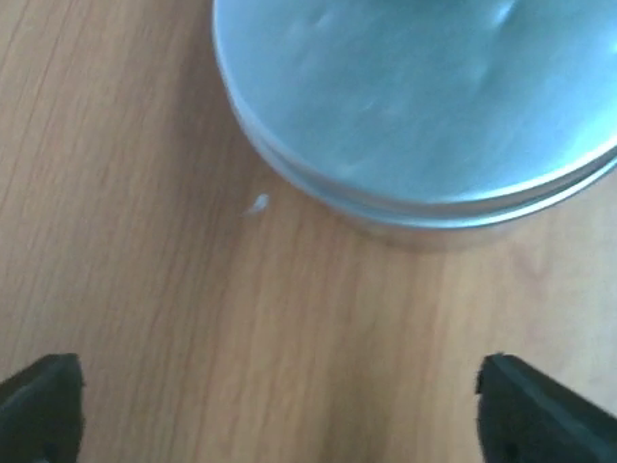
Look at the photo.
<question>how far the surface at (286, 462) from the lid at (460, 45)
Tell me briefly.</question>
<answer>The distance is about 11.5 cm.</answer>
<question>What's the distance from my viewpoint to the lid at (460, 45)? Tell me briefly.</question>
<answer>The lid at (460, 45) sits about 8.6 cm away.</answer>
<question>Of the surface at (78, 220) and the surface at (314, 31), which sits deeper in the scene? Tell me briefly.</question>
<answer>The surface at (78, 220) is further.</answer>
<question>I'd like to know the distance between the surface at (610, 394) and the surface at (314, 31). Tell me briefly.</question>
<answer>Looks like 11.4 cm.</answer>
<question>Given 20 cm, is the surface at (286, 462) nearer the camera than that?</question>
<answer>Yes</answer>
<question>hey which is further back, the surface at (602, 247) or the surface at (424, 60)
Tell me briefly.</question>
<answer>The surface at (602, 247) is farther.</answer>
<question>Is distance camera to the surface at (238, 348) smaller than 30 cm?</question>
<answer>Yes</answer>
